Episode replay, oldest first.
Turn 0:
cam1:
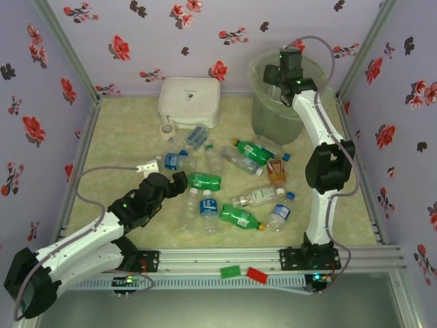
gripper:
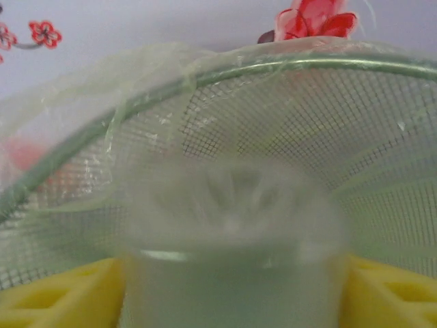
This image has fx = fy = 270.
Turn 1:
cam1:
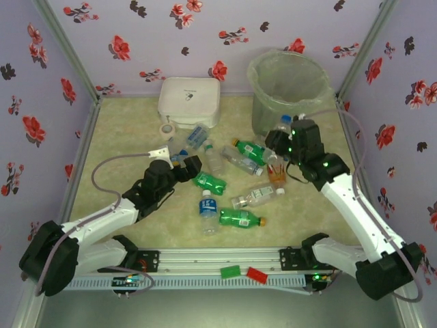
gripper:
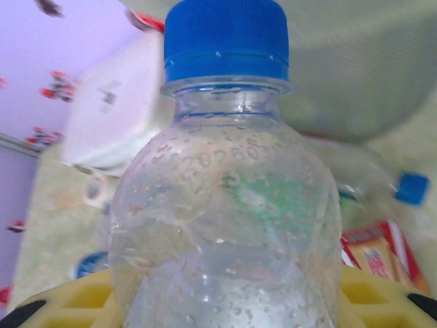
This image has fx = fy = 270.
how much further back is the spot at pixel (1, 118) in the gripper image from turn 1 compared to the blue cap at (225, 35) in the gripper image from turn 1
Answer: About 62.6 cm.
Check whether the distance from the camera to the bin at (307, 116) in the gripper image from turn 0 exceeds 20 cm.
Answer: No.
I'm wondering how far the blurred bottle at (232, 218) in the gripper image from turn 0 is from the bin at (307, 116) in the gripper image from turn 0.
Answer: About 7.1 cm.
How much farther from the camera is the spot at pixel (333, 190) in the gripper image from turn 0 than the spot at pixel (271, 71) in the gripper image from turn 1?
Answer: 11.0 cm.
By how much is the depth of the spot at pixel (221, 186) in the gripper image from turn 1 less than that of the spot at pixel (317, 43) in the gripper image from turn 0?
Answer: 6.7 cm.
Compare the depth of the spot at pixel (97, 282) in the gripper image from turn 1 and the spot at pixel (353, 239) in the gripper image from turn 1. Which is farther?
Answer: The spot at pixel (353, 239) in the gripper image from turn 1.
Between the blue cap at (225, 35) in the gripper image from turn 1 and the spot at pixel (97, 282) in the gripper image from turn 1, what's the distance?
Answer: About 7.4 cm.
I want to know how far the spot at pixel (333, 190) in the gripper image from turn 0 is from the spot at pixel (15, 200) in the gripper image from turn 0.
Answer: About 17.3 cm.
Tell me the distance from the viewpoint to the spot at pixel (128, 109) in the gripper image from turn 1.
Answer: About 44.2 cm.
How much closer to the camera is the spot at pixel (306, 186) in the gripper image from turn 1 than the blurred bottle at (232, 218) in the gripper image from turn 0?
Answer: 6.6 cm.
